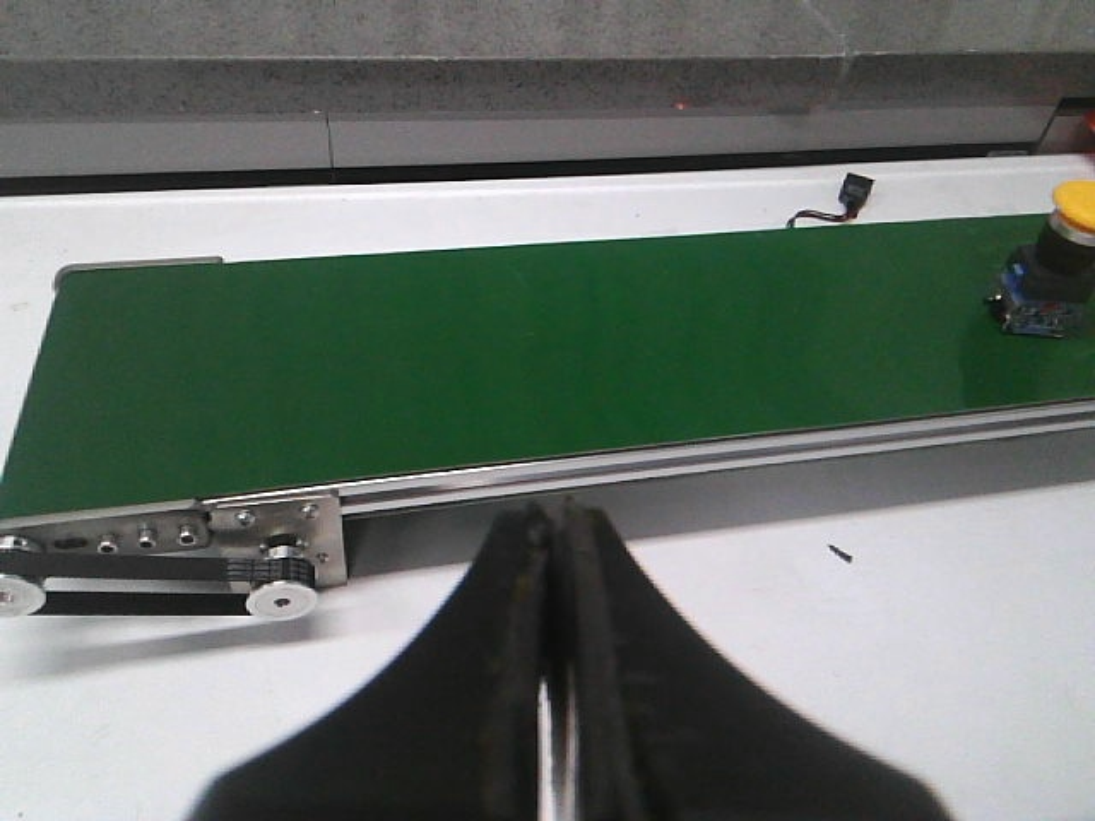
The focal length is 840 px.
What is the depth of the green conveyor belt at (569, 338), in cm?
41.0
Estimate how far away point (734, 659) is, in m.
0.375
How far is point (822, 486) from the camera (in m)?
0.446
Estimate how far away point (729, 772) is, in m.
0.059
